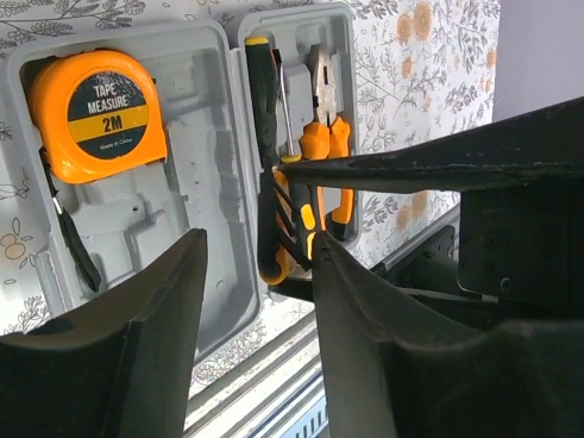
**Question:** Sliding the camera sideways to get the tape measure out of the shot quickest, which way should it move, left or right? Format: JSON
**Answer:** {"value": "right"}

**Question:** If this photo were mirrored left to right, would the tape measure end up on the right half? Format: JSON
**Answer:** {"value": "yes"}

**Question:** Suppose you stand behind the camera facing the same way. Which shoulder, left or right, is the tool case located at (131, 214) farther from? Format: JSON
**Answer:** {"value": "right"}

